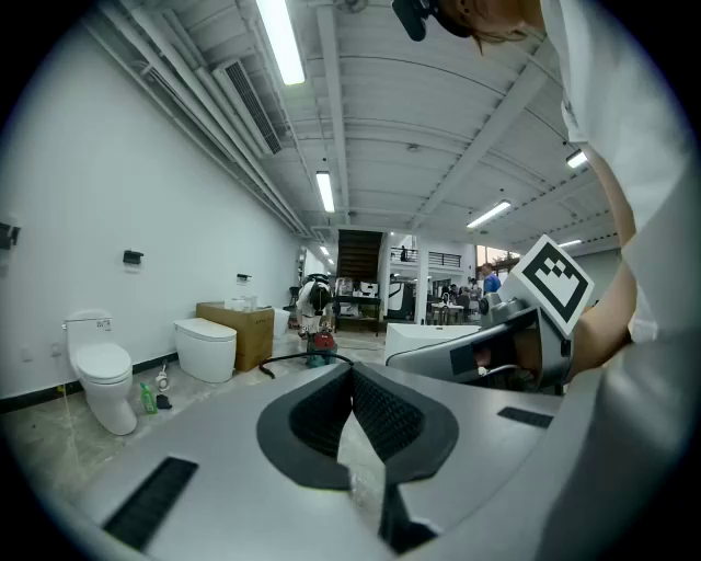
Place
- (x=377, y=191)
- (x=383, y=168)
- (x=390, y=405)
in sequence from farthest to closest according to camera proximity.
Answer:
(x=377, y=191)
(x=383, y=168)
(x=390, y=405)

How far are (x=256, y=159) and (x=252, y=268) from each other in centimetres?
185.8

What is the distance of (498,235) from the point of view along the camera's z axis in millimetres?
3585

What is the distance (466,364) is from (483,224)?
4.622 m

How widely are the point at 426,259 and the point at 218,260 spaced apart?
4375 millimetres

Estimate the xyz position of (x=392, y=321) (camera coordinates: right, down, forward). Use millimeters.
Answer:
(1100, 1038, 4110)

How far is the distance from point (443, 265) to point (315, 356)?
523.2cm

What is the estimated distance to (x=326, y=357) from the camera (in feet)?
5.315

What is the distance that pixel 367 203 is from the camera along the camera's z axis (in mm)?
3410

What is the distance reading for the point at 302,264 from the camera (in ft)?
17.274

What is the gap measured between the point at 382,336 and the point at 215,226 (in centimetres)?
366.0

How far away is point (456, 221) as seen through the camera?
3.600 metres

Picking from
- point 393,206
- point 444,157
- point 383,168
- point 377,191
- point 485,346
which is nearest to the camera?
point 485,346

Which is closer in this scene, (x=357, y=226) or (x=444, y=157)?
(x=444, y=157)

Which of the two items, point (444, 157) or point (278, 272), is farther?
point (278, 272)

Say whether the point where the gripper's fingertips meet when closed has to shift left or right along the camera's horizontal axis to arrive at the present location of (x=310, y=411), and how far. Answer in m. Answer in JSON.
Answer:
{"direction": "left", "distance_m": 0.027}

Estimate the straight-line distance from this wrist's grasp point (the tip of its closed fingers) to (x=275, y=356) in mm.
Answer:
2332

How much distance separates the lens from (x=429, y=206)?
2.972 m

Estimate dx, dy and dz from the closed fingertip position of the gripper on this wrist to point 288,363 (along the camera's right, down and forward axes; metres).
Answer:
(-0.768, 0.964, 1.748)

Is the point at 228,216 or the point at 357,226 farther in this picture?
the point at 357,226

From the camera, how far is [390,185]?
272.1 cm

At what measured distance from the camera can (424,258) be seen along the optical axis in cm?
404.5

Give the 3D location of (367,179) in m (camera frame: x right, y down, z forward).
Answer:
(0.306, -1.790, 2.606)

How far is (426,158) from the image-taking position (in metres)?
1.934

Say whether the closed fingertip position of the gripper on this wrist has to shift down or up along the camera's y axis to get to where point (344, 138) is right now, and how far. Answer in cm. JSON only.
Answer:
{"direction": "up", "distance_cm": 175.4}

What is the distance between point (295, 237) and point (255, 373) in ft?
13.553

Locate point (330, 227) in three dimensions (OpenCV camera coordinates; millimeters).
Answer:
(-521, -1432, 4223)
